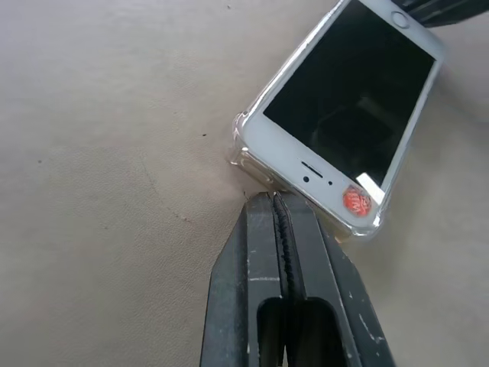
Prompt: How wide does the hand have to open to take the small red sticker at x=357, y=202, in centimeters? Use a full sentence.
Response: Edge to edge, the small red sticker at x=357, y=202 spans 1.1cm.

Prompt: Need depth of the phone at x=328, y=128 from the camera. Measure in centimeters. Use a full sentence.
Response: The phone at x=328, y=128 appears at a camera distance of 11.2cm.

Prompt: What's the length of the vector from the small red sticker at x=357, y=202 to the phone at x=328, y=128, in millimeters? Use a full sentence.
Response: The small red sticker at x=357, y=202 and the phone at x=328, y=128 sit about 29mm from each other.

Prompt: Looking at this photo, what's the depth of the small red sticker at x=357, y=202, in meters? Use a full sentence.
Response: The small red sticker at x=357, y=202 sits 0.106m from the camera.

